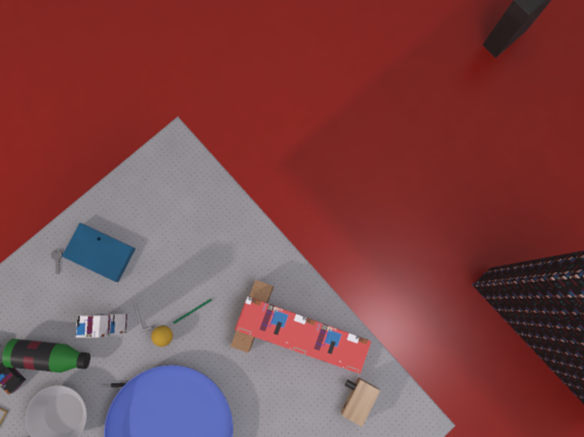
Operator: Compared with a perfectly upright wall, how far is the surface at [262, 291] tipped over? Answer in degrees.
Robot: 90
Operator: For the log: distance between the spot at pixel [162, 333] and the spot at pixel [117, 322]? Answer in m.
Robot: 0.083
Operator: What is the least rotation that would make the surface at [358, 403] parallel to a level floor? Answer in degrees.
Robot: 0
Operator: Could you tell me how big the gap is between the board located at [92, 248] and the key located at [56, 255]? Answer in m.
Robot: 0.007
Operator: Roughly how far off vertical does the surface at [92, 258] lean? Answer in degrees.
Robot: 90
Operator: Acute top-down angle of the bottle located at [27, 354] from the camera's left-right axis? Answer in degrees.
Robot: 6
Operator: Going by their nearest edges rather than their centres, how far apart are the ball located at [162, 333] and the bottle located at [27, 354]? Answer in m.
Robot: 0.118
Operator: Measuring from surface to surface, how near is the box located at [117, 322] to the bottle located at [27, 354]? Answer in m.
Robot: 0.041
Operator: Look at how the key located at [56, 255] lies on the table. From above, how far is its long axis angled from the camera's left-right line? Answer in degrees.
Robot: 86
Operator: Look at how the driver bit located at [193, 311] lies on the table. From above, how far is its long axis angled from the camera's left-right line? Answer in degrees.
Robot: 32
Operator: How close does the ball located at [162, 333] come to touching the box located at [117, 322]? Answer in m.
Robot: 0.055
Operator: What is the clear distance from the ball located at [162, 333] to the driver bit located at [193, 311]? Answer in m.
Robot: 0.012
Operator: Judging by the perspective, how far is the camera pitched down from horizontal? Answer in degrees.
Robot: 81
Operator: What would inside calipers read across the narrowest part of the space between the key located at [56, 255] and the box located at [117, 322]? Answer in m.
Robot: 0.125
